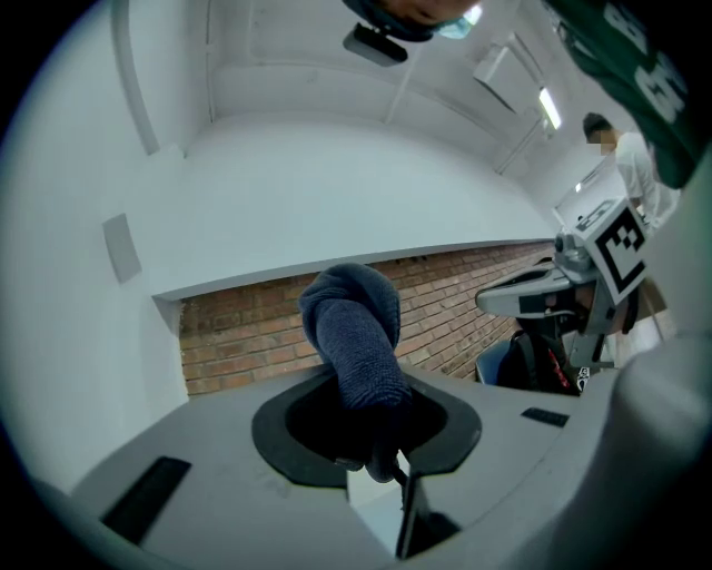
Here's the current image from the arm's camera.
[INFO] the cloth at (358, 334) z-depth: 85 mm
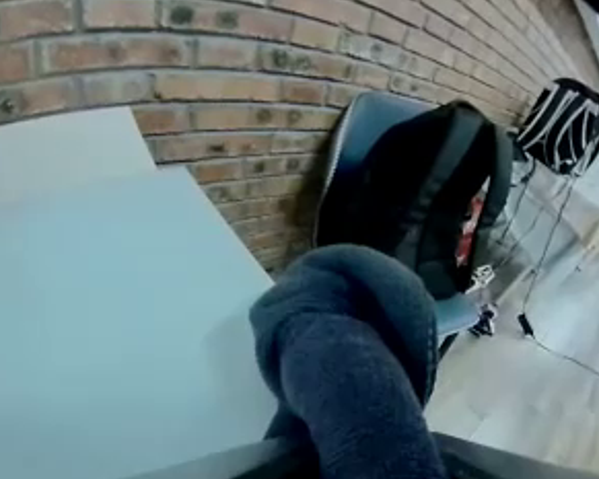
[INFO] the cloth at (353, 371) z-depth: 79 mm
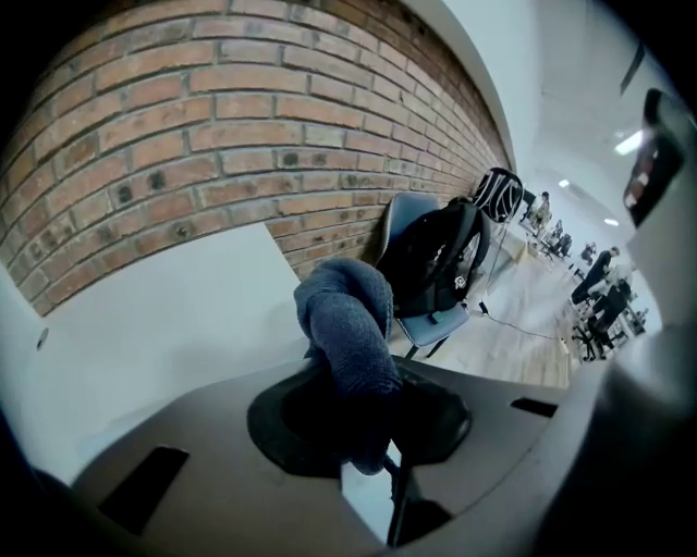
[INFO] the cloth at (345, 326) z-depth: 81 mm
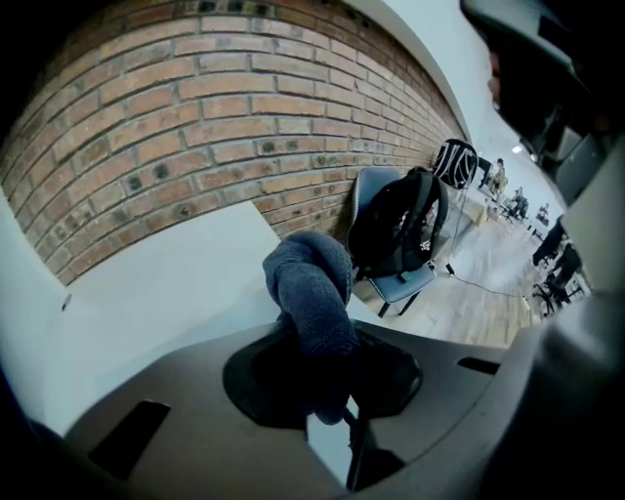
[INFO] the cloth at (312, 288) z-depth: 88 mm
